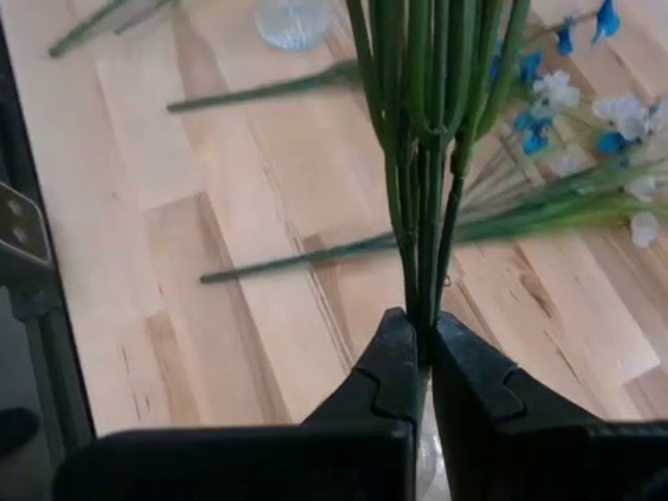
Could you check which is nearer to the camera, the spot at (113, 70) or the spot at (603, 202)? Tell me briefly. The spot at (603, 202) is nearer the lens.
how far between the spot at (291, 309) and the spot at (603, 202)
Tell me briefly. Close to 21.4 centimeters.
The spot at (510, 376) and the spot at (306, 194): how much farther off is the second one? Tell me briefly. 23.7 centimeters, approximately.
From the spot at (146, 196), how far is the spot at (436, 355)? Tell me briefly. That's roughly 26.6 centimeters.
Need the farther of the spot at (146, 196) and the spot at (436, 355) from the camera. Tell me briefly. It would be the spot at (146, 196).
